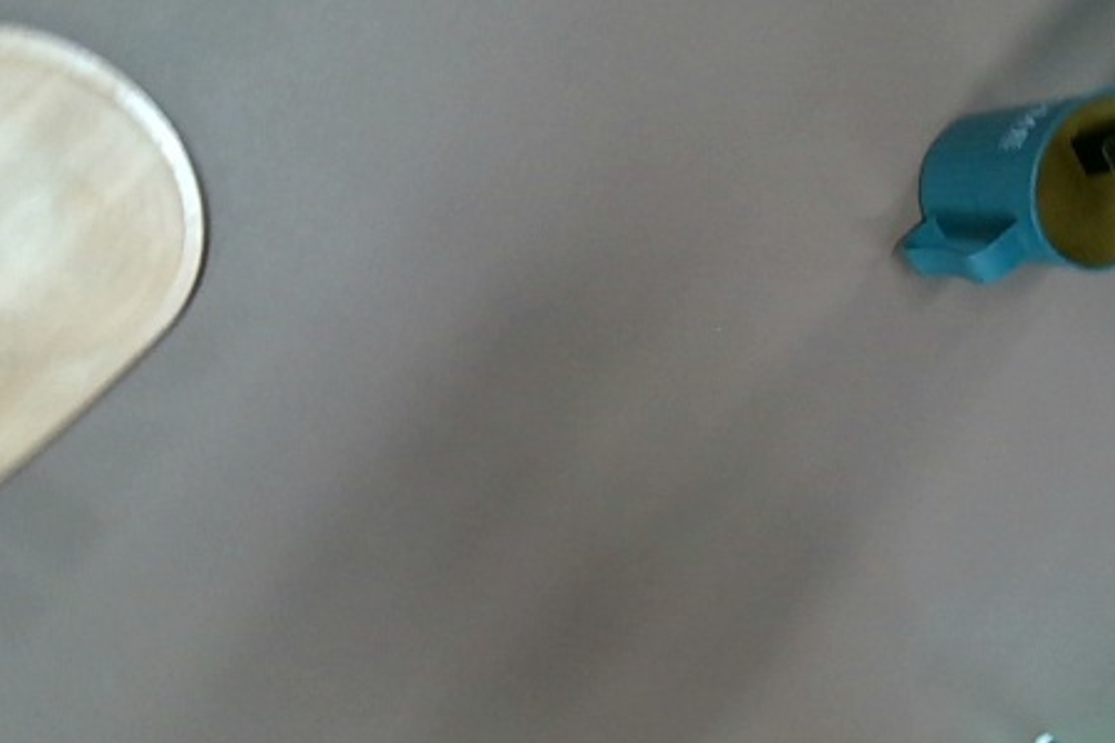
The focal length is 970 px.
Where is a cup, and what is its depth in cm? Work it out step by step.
Position in the image: (1009, 200)
Opposite edges: (1012, 111), (1038, 260)
Apparent size = sqrt((1038 - 1012)^2 + (260 - 111)^2) = 151 px
Physical size: about 7.4 cm
Distance = focal length * physical size / apparent size = 970 * 7.4 / 151 = 47.5 cm
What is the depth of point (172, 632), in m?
0.439
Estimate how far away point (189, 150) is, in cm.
39.4
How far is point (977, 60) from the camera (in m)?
0.502
